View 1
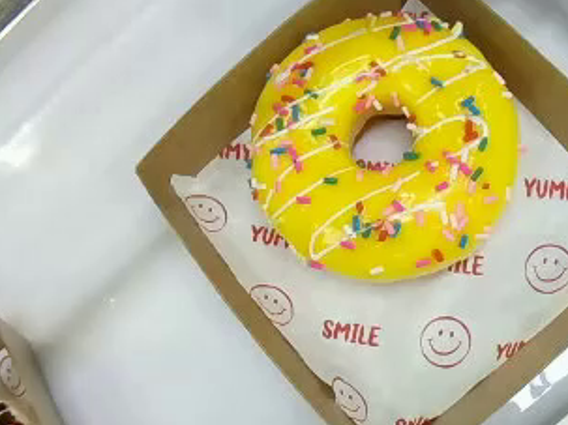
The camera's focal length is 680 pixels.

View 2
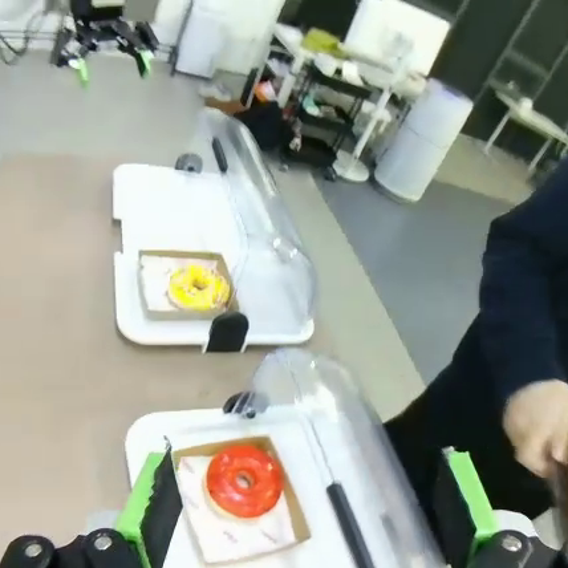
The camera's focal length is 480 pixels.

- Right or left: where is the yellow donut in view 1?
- right
